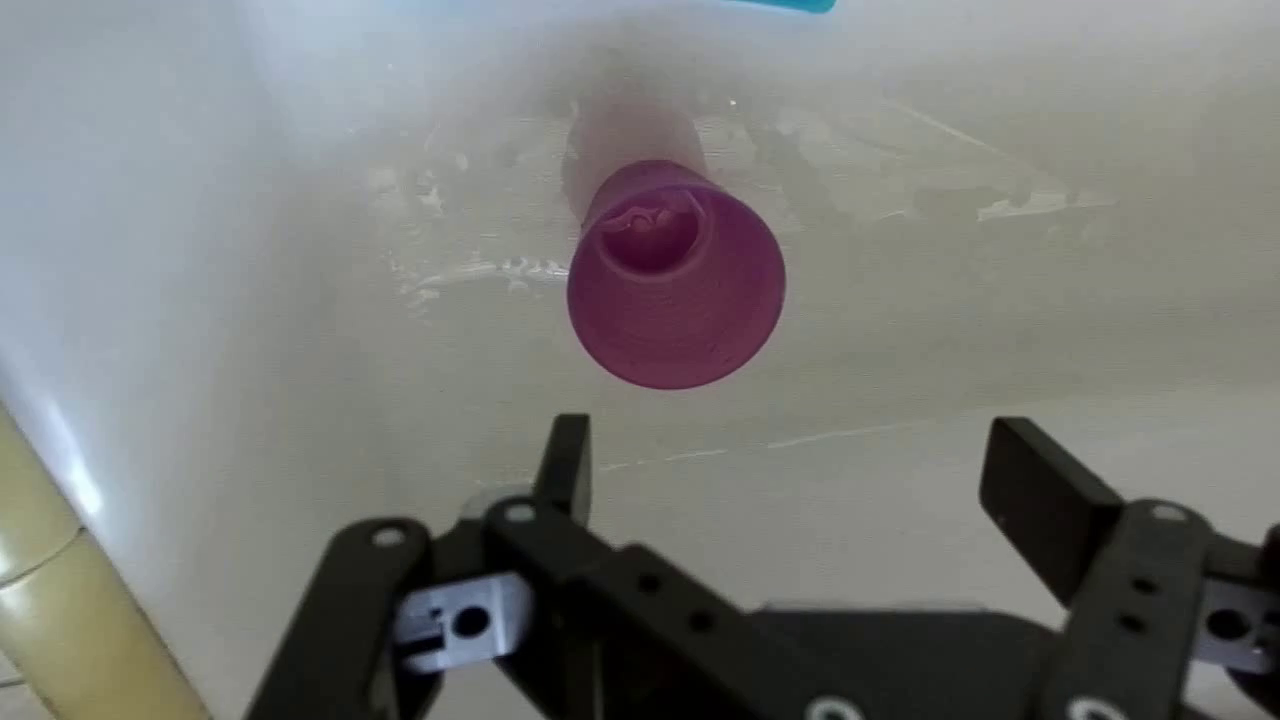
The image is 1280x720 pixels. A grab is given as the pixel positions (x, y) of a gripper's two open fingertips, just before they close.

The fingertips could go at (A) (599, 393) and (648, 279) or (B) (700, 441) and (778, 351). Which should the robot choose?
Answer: A

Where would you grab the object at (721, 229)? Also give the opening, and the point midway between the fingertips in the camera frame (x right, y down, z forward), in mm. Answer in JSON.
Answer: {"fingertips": [[559, 314], [784, 231]], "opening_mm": 90, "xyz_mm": [10, -34, 277]}

